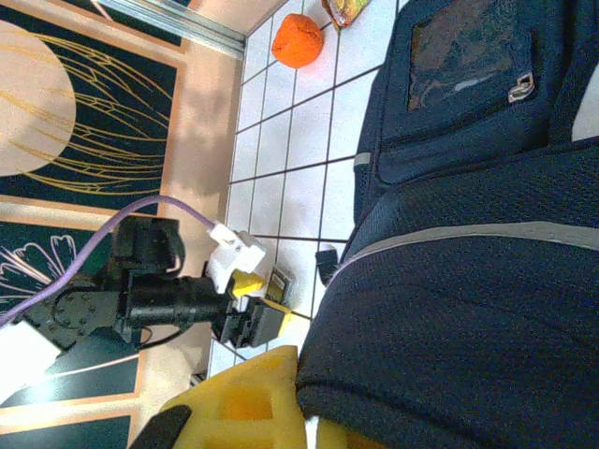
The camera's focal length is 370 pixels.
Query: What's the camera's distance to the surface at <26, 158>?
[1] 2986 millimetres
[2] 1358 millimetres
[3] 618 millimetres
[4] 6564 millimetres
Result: [3]
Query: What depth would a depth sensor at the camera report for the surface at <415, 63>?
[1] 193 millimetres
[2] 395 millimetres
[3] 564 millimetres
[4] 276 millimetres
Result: [4]
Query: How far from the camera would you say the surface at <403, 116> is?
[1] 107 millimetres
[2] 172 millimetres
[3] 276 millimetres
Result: [3]
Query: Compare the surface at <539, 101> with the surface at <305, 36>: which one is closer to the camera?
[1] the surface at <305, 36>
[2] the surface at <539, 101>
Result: [2]
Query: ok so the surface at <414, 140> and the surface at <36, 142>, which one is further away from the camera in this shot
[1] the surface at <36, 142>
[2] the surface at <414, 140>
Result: [1]
